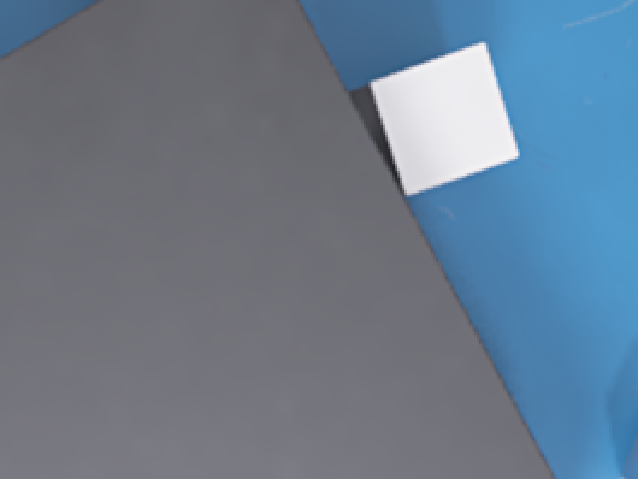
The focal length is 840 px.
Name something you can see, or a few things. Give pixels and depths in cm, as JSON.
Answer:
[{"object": "block", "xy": [436, 119], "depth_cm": 25.3}, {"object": "box", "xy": [138, 338], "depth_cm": 21.9}]

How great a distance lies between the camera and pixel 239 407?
226 mm

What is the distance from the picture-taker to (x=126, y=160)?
214 millimetres

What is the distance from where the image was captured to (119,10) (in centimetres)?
21.1

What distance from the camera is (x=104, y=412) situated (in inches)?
8.61

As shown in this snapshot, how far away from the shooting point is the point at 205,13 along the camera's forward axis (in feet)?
0.706

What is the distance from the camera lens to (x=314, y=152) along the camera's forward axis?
224 millimetres

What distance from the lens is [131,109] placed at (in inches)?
8.40
